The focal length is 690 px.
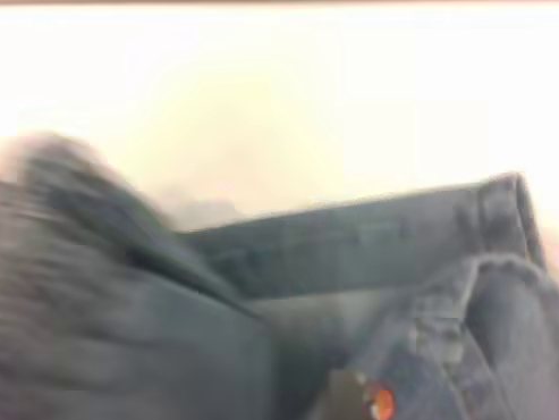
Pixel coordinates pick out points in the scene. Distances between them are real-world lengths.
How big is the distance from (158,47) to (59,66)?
3.29 inches

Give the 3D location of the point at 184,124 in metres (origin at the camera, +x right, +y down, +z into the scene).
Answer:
(-0.054, -0.049, 0.394)

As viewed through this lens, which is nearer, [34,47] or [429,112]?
[429,112]

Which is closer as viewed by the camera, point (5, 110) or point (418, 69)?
point (418, 69)

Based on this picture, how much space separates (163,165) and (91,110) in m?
0.066

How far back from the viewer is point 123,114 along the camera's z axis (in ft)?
1.377

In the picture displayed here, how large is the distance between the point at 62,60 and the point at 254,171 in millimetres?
171

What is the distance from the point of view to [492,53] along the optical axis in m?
0.318

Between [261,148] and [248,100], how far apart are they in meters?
0.027

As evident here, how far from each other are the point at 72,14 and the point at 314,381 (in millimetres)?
294

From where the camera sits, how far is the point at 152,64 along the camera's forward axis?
414mm

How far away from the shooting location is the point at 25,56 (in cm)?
47.6

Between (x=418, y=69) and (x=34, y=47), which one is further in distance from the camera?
(x=34, y=47)

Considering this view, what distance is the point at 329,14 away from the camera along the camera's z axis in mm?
365

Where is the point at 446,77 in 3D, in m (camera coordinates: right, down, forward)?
(0.076, -0.061, 0.322)

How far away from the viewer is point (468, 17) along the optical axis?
0.328 meters

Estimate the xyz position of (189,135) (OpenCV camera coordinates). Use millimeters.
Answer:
(-51, -43, 395)

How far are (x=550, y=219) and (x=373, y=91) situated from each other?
102mm

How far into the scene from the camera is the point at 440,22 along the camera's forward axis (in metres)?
0.333

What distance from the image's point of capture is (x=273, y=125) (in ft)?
1.206

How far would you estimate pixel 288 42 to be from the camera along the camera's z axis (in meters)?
0.368
